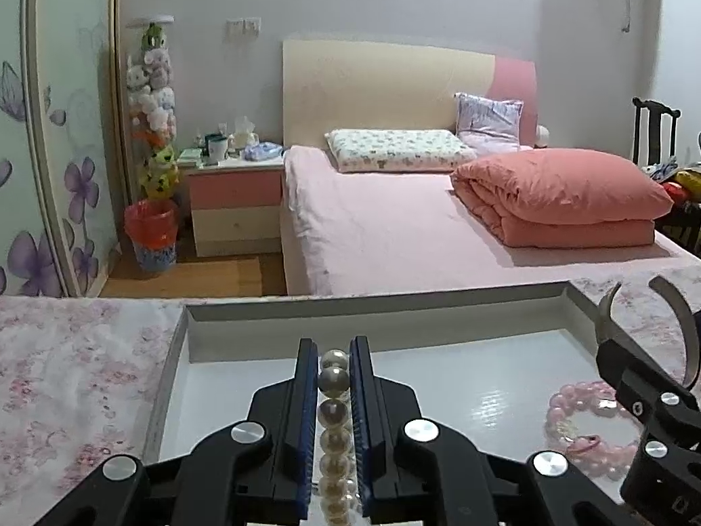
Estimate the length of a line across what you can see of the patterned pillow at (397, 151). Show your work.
Physical size ≈ 65.4 cm
Opposite edges: (331, 151), (473, 151)
Size in the image = 473 - 331 = 142 px
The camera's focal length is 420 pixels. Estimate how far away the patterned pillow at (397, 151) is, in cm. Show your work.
Depth = focal length * physical size / size in the image = 420 * 65.4 / 142 = 193.4 cm
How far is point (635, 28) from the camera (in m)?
2.137
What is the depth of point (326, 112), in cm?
205.7
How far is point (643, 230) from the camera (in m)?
1.164
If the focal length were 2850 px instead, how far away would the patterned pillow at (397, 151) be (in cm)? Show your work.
Depth = focal length * physical size / size in the image = 2850 * 65.4 / 142 = 1312.6 cm
